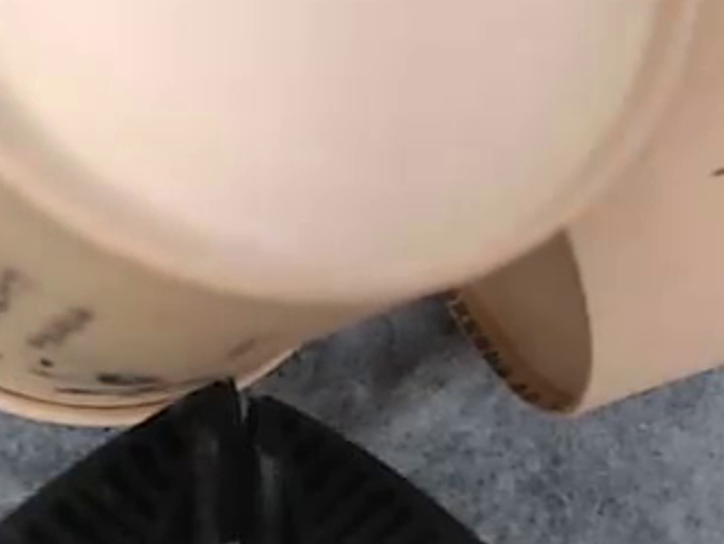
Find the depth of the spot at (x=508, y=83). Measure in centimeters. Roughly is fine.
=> Looks like 7 centimeters.
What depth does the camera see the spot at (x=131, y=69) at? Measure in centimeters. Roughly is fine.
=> Approximately 6 centimeters.
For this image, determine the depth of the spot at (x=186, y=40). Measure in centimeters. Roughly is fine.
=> I'd estimate 6 centimeters.
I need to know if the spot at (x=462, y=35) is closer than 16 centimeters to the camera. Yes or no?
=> Yes.
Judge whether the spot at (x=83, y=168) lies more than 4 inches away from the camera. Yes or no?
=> No.
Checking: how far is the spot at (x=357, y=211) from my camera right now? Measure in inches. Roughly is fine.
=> Roughly 3 inches.
